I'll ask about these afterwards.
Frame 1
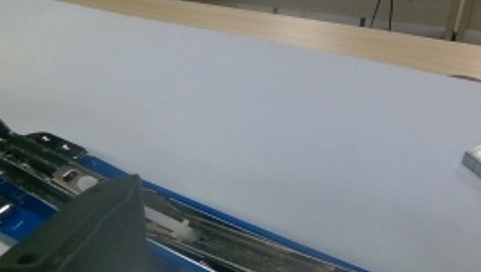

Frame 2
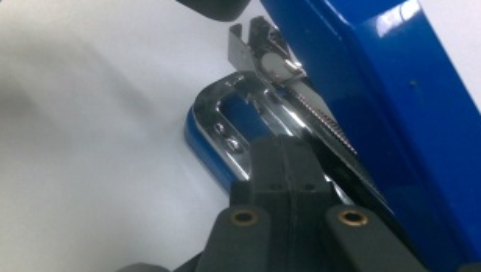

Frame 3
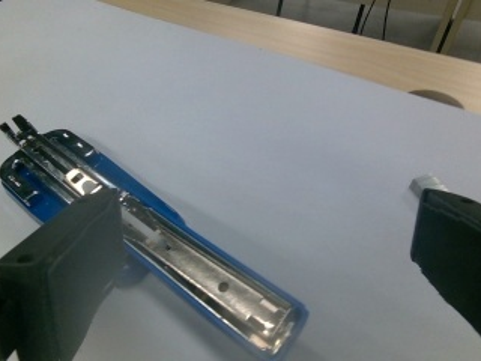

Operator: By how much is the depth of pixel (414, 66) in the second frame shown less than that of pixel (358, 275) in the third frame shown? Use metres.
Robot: 0.098 m.
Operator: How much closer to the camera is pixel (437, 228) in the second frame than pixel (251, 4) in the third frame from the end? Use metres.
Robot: 1.454 m.
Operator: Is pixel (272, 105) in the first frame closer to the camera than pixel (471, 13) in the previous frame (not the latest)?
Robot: No.
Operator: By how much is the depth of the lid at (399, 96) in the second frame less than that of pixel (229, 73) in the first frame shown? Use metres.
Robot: 0.234 m.
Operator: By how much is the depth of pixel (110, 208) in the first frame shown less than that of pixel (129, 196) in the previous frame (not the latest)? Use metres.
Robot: 0.043 m.
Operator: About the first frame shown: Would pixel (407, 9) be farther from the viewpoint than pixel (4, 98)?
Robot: Yes.
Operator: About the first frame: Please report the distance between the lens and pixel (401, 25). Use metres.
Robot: 1.330 m.
